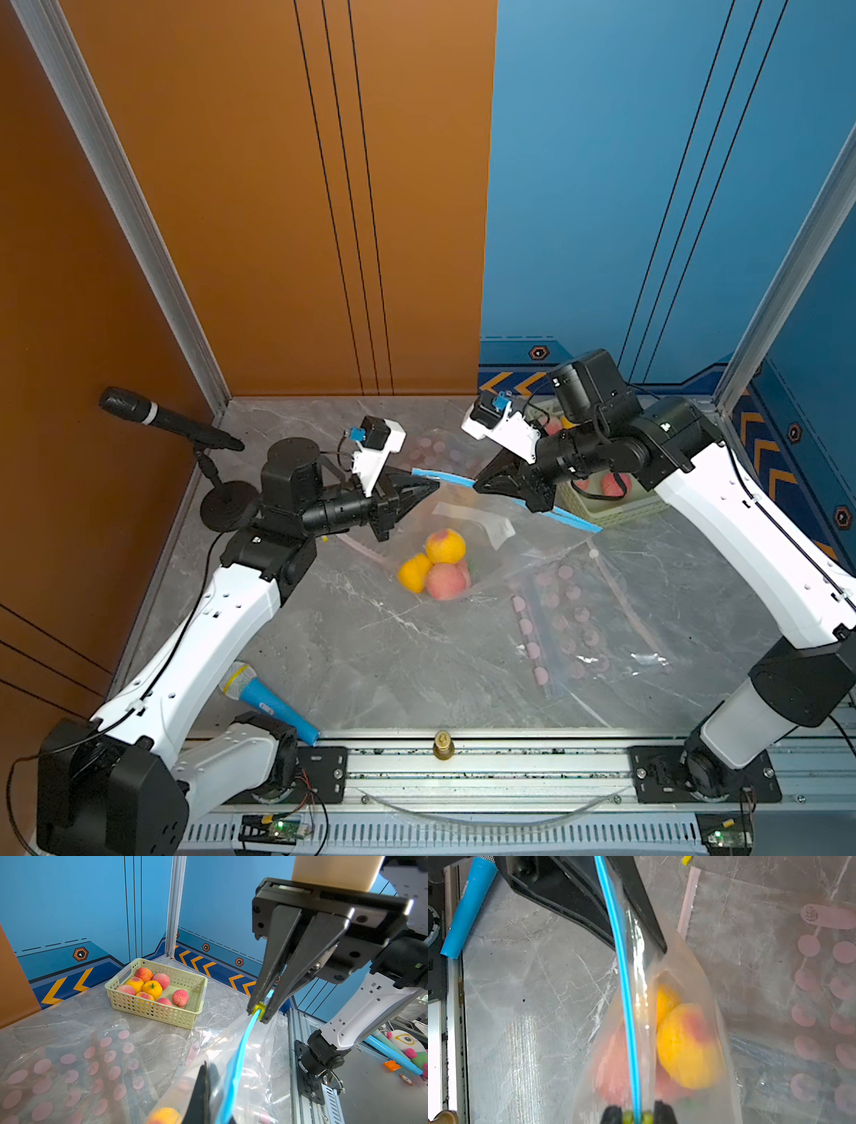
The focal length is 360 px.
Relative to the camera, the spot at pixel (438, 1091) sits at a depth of 0.441 m.
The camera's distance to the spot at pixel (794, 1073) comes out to 0.408 m.
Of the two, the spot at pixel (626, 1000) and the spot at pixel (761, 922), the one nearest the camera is the spot at pixel (626, 1000).
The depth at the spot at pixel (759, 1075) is 0.411 m.
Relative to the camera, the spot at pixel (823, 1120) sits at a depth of 0.397 m.
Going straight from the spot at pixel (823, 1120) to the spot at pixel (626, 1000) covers 0.368 m.
